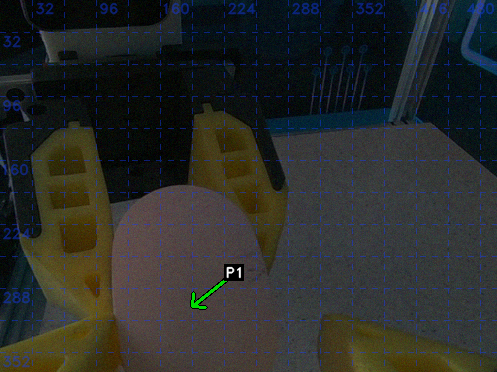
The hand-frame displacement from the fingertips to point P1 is 0.007 m left, 0.010 m up and 0.001 m back.
